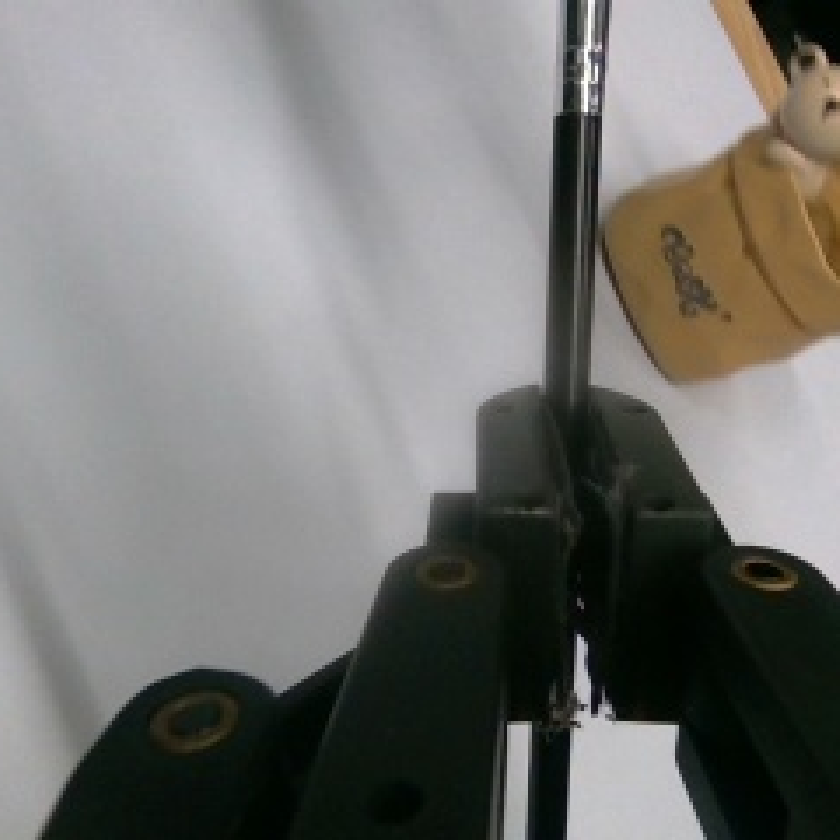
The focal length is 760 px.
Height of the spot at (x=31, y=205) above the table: 0.000 m
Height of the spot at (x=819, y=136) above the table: 0.090 m
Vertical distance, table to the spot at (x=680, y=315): 0.024 m
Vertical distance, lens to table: 0.178 m
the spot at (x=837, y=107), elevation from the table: 0.097 m
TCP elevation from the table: 0.095 m
